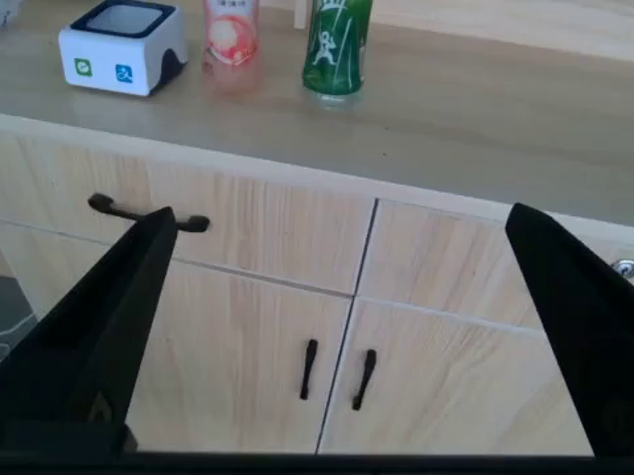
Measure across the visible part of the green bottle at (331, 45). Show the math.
Physical size ≈ 5.7 cm
Edge pixels: (309, 43), (364, 50)
Apparent size = √((364 - 309)² + (50 - 43)²) = 55 px
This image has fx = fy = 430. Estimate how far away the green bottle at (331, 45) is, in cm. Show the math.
Depth = focal length × physical size / apparent size = 430 × 5.7 / 55 = 44.6 cm
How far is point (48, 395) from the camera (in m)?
0.066
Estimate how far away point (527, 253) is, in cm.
10.4
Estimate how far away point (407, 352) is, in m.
0.518
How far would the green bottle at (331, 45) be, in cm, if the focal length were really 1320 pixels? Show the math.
Depth = focal length × physical size / apparent size = 1320 × 5.7 / 55 = 136.8 cm
